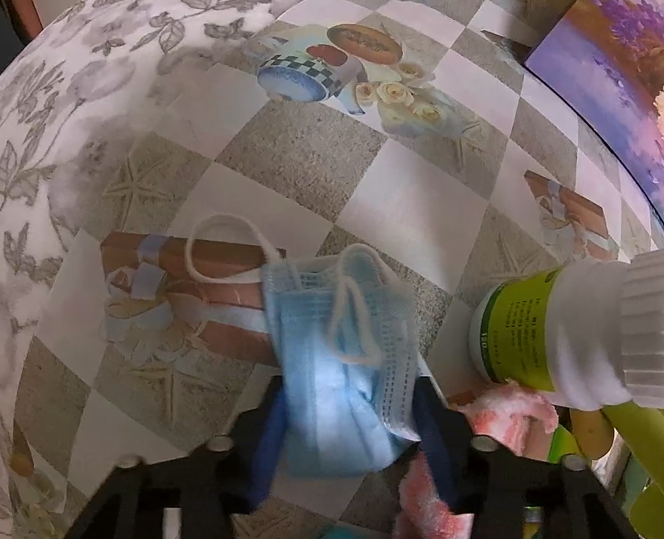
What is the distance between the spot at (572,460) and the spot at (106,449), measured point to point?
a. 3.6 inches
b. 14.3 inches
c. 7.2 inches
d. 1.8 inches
c. 7.2 inches
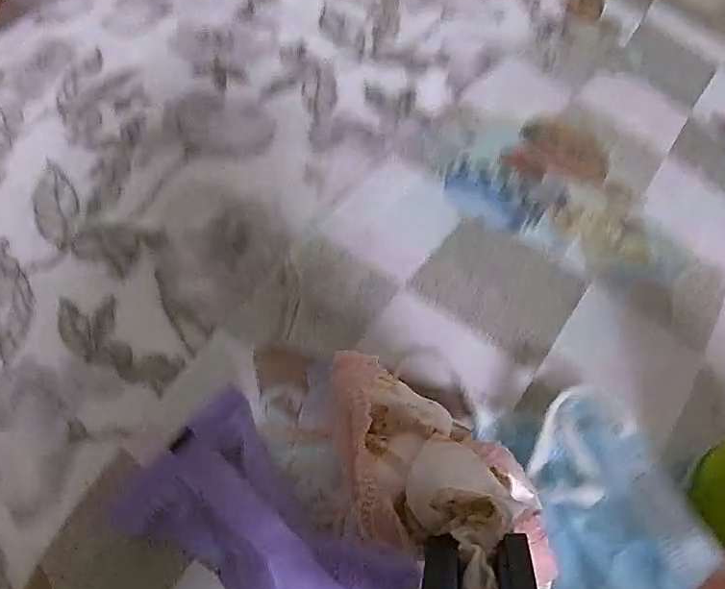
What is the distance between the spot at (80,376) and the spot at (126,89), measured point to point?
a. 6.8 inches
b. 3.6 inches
a. 6.8 inches
